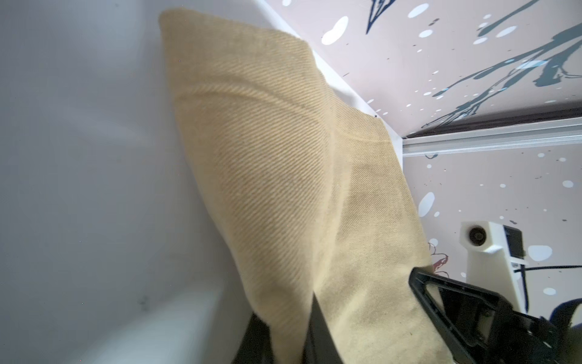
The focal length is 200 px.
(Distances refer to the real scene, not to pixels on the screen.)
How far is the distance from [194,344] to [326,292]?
0.081 meters

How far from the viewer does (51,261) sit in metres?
0.065

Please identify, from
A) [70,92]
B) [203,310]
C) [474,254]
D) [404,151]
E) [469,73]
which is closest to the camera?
[70,92]

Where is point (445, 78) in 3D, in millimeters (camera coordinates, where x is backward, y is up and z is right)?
(-303, 139, 234)

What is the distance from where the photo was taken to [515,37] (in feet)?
0.746

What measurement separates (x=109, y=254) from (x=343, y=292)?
136mm

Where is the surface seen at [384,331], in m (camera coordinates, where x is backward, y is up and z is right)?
(-0.161, -0.114, 0.076)

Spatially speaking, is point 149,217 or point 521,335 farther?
point 521,335

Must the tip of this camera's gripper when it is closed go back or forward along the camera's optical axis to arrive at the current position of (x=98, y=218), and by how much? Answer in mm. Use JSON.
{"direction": "back", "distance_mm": 21}

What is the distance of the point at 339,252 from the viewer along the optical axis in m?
0.151

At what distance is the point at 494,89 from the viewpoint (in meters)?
0.346

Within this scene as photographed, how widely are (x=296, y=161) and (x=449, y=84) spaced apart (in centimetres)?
36.8

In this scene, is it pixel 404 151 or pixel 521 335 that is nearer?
pixel 521 335

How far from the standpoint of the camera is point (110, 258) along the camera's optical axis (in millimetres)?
77

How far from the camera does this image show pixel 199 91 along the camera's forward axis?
0.079 m

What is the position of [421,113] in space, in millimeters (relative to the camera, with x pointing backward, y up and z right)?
(-422, 127, 277)

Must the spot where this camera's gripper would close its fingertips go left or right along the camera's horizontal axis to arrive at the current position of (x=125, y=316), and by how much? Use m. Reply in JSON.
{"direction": "left", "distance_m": 0.064}

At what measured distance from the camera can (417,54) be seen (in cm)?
24.3

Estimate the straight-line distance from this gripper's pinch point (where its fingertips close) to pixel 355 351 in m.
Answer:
0.099

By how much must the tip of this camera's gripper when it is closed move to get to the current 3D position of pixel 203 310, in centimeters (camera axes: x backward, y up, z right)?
(-0.9, -1.3, -4.4)

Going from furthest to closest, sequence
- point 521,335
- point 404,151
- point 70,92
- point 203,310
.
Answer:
point 404,151, point 521,335, point 203,310, point 70,92

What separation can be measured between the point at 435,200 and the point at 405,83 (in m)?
0.358

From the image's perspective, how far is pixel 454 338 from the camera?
0.571 feet

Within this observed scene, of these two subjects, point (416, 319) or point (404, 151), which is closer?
point (416, 319)

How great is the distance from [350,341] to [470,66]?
352mm

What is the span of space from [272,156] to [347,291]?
0.386ft

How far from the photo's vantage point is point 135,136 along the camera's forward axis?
0.083 meters
